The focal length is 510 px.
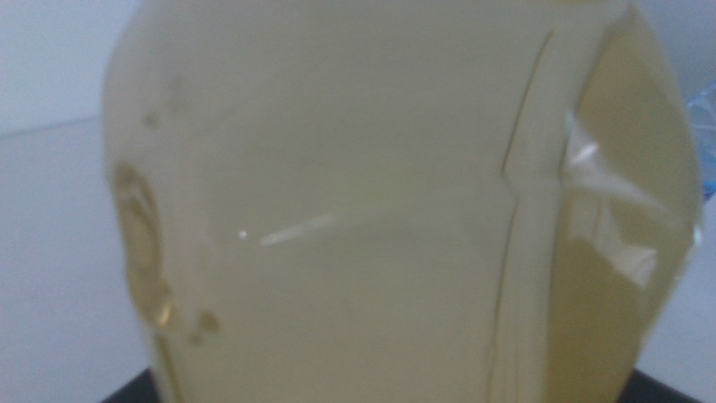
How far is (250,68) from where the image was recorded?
11.56 inches

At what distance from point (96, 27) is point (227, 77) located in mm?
191

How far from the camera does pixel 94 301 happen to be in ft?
1.145

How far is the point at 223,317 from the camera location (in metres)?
0.103

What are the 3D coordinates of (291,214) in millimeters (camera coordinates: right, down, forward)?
(-34, 5, 239)

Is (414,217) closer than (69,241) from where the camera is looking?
Yes

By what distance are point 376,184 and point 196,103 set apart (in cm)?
10.8

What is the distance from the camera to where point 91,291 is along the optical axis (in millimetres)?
353

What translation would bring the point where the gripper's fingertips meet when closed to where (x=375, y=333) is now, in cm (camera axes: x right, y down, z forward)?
(0.0, 0.8, 2.3)

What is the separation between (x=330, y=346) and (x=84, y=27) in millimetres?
382

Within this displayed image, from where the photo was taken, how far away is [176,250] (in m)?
0.208

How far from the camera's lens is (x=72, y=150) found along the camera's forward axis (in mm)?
448

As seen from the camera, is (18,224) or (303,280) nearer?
(303,280)

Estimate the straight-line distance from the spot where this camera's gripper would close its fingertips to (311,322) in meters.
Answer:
0.030

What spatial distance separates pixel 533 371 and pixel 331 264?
0.104 meters

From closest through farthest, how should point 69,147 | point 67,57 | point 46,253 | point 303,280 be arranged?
point 303,280 → point 46,253 → point 67,57 → point 69,147

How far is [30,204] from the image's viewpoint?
1.314 feet

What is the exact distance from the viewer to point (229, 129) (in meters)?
0.266

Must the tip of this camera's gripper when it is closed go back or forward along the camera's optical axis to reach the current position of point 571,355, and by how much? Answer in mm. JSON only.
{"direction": "back", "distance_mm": 33}

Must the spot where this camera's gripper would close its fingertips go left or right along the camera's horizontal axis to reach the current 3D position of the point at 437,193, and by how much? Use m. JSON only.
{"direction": "right", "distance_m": 0.039}

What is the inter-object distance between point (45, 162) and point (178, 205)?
0.276 meters

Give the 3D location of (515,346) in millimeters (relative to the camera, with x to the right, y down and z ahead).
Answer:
(30, 28, 101)

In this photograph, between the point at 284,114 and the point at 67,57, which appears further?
the point at 67,57

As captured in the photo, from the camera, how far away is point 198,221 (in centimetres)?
22.2

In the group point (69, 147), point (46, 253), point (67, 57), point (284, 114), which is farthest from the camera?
point (69, 147)

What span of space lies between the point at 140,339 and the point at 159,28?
22.3cm

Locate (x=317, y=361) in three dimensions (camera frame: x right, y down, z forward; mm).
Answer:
(-12, 39, 127)
